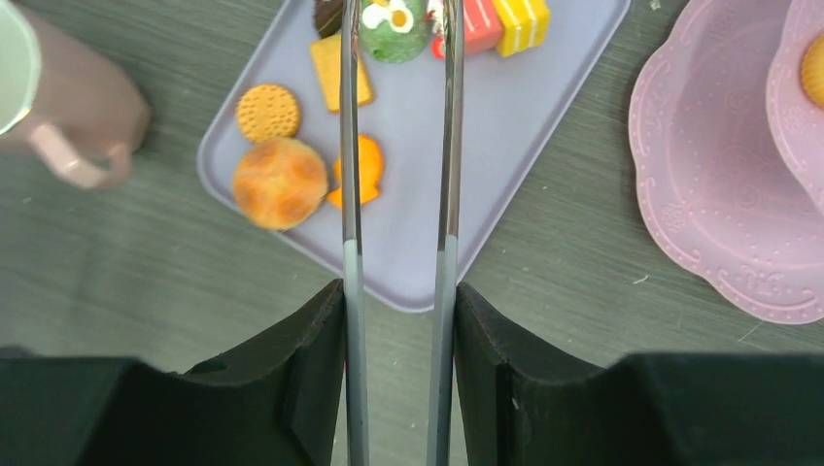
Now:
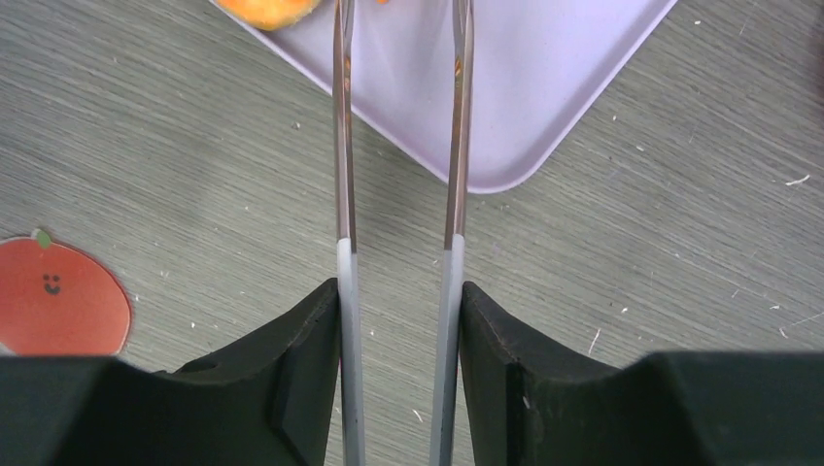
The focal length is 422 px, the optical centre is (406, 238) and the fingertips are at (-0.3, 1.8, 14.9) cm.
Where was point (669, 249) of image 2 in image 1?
[562, 337]
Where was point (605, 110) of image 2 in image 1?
[497, 247]
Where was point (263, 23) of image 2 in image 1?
[276, 228]
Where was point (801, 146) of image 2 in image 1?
[635, 256]
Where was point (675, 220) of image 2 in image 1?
[562, 316]
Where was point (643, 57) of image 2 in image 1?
[515, 211]
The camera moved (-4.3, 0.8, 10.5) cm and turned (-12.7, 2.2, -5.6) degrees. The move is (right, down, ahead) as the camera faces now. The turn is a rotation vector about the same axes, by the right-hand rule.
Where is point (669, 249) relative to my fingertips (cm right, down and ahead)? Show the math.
Same point in image 1: (562, 337)
Lens distortion: small
Corrected for the turn = (562, 337) rotated by (12.7, -2.2, 5.6) degrees = (534, 254)
Parallax in x = 534 − 669 = -135 px
Pixels from centre = 534 − 406 = 128 px
Depth = (focal length × move right − pixels from centre × move ahead) / parallax = (422 × (-4.3) − 128 × 10.5) / (-135) = (-1814.6 − 1344) / (-135) = -3158.6 / (-135) = 23.4 cm
Right of the camera = (x − centre x) × depth / focal length = (669 − 406) × 23.4 / 422 = 14.6 cm
Down from the camera = (y − centre y) × depth / focal length = (249 − 238) × 23.4 / 422 = 0.6 cm
From the fingertips = (right, down, depth) − fingertips = (14.6, 0.6, 23.4) − (-0.3, 1.8, 14.9) = (14.9, -1.2, 8.5) cm
Would the fingertips close on that exact spot? no
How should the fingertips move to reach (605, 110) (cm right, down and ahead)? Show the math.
Same point in image 1: (497, 247)
Lens distortion: small
Corrected for the turn = (497, 247) rotated by (12.7, -2.2, 5.6) degrees = (485, 161)
Parallax in x = 485 − 605 = -120 px
Pixels from centre = 485 − 406 = 79 px
Depth = (focal length × move right − pixels from centre × move ahead) / parallax = (422 × (-4.3) − 79 × 10.5) / (-120) = (-1814.6 − 829.5) / (-120) = -2644.1 / (-120) = 22.0 cm
Right of the camera ≈ 10.5 cm
Down from the camera ≈ -6.8 cm
From the fingertips = (right, down, depth) − fingertips = (10.5, -6.8, 22.0) − (-0.3, 1.8, 14.9) = (10.8, -8.6, 7.1) cm
Would the fingertips close on that exact spot? no
